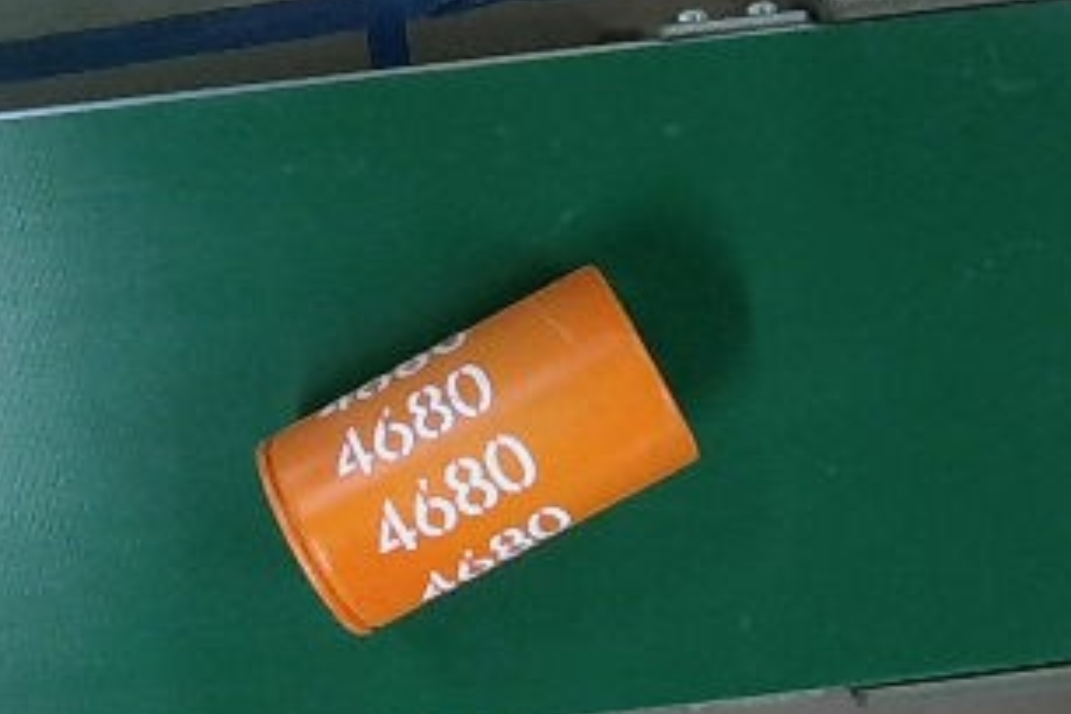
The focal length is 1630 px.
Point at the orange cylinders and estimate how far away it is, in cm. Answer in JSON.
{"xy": [477, 453], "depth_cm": 32.9}
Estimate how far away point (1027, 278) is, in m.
0.35
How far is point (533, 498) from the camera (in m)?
0.33
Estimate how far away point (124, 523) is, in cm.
36.1
